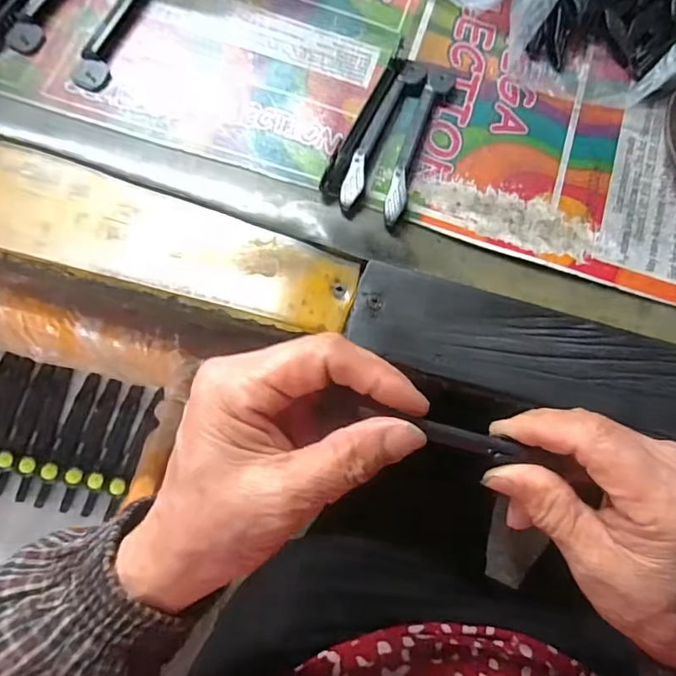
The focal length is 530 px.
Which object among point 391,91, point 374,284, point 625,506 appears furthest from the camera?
point 391,91

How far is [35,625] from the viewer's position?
8.33 inches

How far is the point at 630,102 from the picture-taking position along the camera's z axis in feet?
1.007

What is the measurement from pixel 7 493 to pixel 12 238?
0.347m

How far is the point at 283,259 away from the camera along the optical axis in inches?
11.11

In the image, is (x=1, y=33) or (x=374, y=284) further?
(x=1, y=33)

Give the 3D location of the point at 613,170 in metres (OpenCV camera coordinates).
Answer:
(0.166, -0.101, 0.298)

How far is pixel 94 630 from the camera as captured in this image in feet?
0.681

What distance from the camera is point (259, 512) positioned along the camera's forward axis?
188mm

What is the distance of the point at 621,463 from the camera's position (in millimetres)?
175

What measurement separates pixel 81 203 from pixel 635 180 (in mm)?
307

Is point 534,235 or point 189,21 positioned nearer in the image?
point 534,235

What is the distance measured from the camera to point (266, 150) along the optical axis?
0.302m

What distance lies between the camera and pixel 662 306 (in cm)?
27.5

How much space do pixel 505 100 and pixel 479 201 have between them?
0.238 ft

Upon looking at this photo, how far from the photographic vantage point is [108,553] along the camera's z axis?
21.4cm

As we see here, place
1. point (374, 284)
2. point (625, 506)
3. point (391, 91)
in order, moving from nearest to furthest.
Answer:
point (625, 506) < point (374, 284) < point (391, 91)

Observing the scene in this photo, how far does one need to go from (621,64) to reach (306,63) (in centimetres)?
19.7

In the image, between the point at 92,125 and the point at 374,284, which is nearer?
the point at 374,284

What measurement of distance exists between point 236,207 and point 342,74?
0.106 meters

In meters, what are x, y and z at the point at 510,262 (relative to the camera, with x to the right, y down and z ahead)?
(0.097, -0.042, 0.284)

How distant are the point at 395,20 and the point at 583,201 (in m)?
0.161

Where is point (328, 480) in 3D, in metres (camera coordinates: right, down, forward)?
(-0.002, 0.051, 0.191)
